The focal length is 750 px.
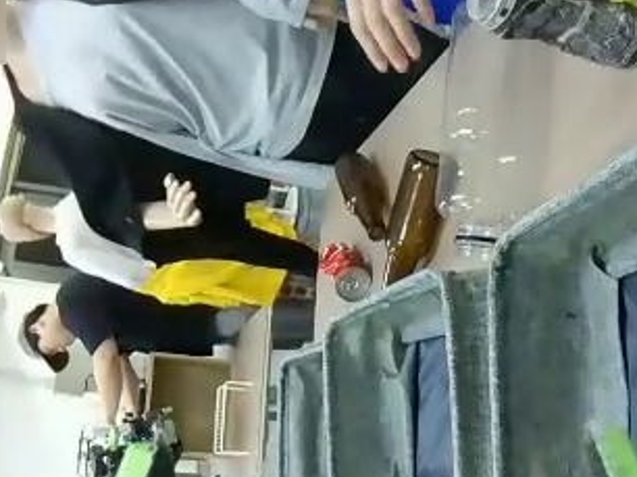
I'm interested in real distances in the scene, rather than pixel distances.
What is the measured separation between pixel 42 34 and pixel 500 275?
3.110ft

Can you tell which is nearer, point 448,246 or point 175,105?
point 448,246

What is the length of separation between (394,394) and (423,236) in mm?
179

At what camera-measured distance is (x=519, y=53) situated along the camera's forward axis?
698 millimetres

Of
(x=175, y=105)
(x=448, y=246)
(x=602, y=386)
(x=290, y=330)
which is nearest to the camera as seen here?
(x=602, y=386)

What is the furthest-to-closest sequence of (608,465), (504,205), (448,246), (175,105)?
(175,105)
(448,246)
(504,205)
(608,465)

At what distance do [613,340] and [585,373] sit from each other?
3.2 centimetres

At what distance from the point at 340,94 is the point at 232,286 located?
1349 millimetres

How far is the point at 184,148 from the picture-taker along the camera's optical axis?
130.4 cm

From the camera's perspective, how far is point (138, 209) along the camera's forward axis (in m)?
1.34

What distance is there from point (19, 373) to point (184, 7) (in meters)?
4.02

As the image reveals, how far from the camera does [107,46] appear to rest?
46.17 inches

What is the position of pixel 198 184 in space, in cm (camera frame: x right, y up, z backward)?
(-21.8, 9.8, -136.2)

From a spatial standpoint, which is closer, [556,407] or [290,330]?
[556,407]

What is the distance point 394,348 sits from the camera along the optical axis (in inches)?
32.74

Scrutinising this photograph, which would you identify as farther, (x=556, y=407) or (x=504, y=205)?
(x=504, y=205)

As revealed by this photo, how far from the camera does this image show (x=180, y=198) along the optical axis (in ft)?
4.20

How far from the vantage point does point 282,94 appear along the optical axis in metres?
1.29

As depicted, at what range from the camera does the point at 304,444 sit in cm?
110.5

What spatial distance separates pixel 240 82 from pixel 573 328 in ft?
2.87

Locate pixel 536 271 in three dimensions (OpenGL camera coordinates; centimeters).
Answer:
(15.2, -2.3, -51.4)

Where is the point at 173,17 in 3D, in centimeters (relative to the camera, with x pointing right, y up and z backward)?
(-23.8, 36.0, -118.8)

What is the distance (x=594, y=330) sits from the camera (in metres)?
0.50
